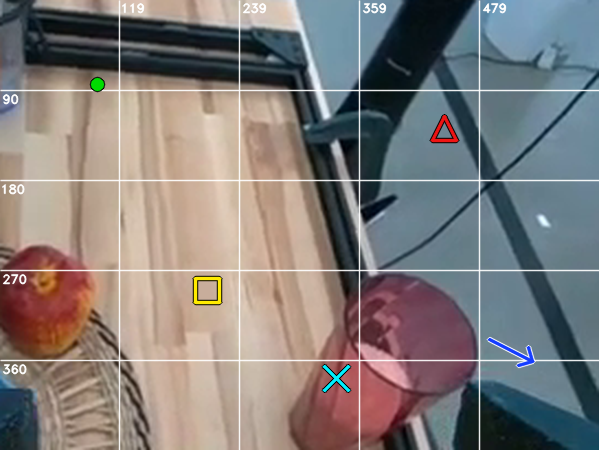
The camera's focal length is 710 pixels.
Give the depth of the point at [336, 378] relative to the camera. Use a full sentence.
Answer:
The point at [336, 378] appears at a camera distance of 0.48 m.
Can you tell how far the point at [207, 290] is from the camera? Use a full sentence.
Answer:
The distance from the camera to the point at [207, 290] is 0.62 m.
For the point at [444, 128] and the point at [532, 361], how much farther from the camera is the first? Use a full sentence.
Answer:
The difference in camera distance, the point at [444, 128] minus the point at [532, 361], is 0.50 m.
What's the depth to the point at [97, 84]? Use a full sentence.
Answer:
The camera's distance to the point at [97, 84] comes out to 0.75 m.
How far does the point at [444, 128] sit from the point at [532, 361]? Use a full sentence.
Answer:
The estimated distance from the point at [444, 128] to the point at [532, 361] is 0.79 m.
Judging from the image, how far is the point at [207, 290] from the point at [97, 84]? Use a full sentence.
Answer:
Measured in 3D, the distance from the point at [207, 290] to the point at [97, 84] is 0.27 m.
